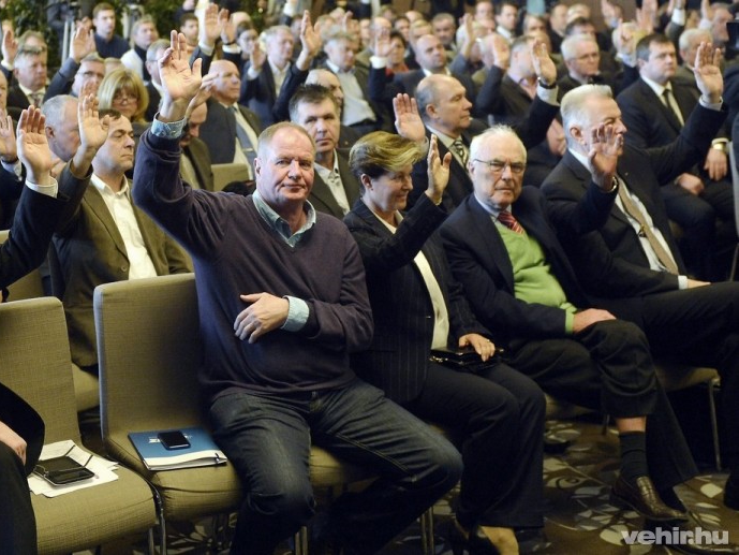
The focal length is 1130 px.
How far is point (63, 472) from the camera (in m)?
2.73
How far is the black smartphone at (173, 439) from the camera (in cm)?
294.1
